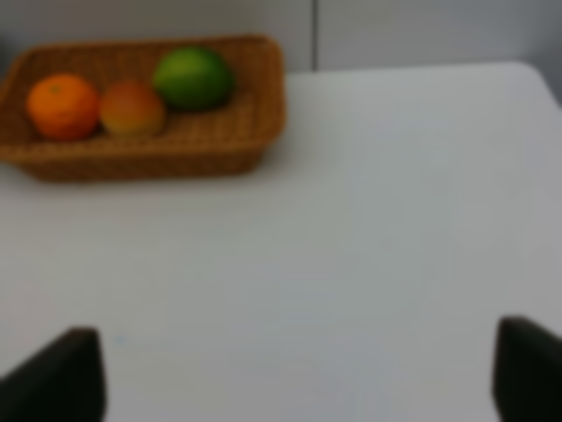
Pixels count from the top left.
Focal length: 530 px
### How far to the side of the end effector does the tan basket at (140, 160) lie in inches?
5 to the left

